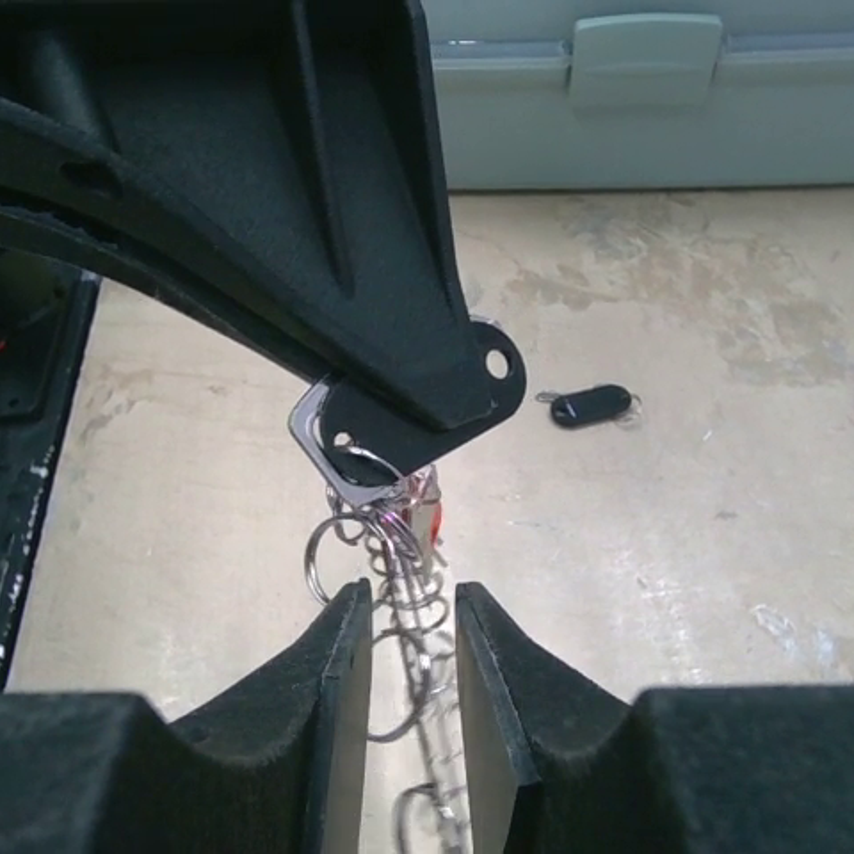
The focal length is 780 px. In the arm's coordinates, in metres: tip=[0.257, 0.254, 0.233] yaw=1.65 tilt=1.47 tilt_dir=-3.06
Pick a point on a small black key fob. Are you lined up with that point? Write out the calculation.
Small black key fob: at (584, 408)
Spot straight below the gripper: (439, 822)
Gap right in the picture ~ 0.088 m
Gap up in the picture ~ 0.220 m
Picture right, in the arm's axes = (cos(yaw), sin(yaw)) = (cos(1.65), sin(1.65)) = (-0.079, 0.997)
Picture up, in the arm's axes = (-sin(yaw), cos(yaw)) = (-0.997, -0.079)
Move = gap right * picture right + gap up * picture up = 0.088 * (-0.079, 0.997) + 0.220 * (-0.997, -0.079) = (-0.226, 0.070) m
Goal = tip + move = (0.257, 0.254) + (-0.226, 0.070) = (0.031, 0.324) m
Length of the move = sqrt((-0.226)**2 + 0.070**2) = 0.237 m
Lined up (within 0.02 m)? 0.237 >= 0.02, so no
